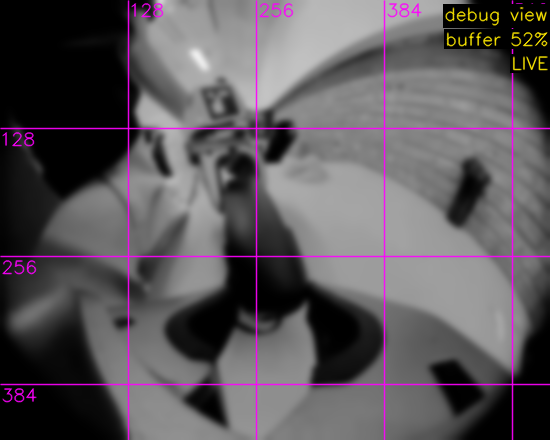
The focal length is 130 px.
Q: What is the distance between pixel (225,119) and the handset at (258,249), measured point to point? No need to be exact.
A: 0.18m
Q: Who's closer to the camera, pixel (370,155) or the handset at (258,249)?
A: the handset at (258,249)
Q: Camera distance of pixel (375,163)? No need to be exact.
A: 0.54m
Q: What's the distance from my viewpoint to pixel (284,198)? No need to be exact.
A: 0.30m
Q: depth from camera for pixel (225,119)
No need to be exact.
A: 0.15m
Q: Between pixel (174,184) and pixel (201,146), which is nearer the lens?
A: pixel (201,146)
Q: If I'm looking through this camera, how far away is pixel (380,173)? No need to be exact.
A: 0.52m
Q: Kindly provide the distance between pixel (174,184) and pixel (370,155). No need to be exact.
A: 2.04m
